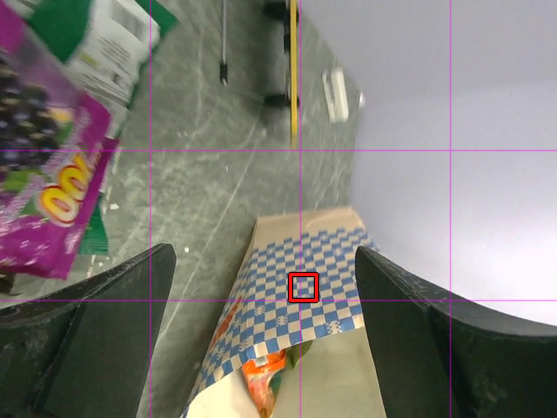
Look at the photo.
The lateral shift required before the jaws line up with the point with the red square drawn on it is 1.0 inches right.
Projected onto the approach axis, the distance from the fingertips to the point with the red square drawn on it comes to 3.4 inches.
